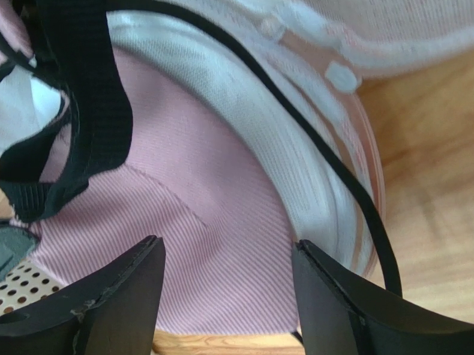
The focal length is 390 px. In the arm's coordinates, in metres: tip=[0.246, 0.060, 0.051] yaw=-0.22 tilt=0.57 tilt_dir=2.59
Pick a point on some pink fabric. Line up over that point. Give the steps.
Pink fabric: at (191, 194)
Spot straight below the gripper: (239, 227)
Gap right in the image ≈ -0.024 m
Gap up in the image ≈ 0.007 m
Image right, in the arm's axes = (cos(yaw), sin(yaw)) = (cos(-0.22), sin(-0.22)) = (0.976, -0.218)
Image up, in the arm's axes = (-sin(yaw), cos(yaw)) = (0.218, 0.976)
Move = gap right × image right + gap up × image up = -0.024 × (0.976, -0.218) + 0.007 × (0.218, 0.976) = (-0.022, 0.012) m
Goal = tip + move = (0.246, 0.060) + (-0.022, 0.012) = (0.224, 0.072) m
Distance to move = √((-0.022)² + 0.012²) = 0.025 m
Lined up to begin with (within 0.02 m)? 0.025 ≥ 0.02, so no
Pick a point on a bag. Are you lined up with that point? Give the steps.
Bag: at (244, 169)
Spot straight below the gripper: (239, 227)
Gap right in the image ≈ -0.003 m
Gap up in the image ≈ 0.022 m
Image right, in the arm's axes = (cos(yaw), sin(yaw)) = (cos(-0.22), sin(-0.22)) = (0.976, -0.218)
Image up, in the arm's axes = (-sin(yaw), cos(yaw)) = (0.218, 0.976)
Move = gap right × image right + gap up × image up = -0.003 × (0.976, -0.218) + 0.022 × (0.218, 0.976) = (0.002, 0.022) m
Goal = tip + move = (0.246, 0.060) + (0.002, 0.022) = (0.248, 0.082) m
Distance to move = √(0.002² + 0.022²) = 0.022 m
Lined up (within 0.02 m)? 0.022 ≥ 0.02, so no
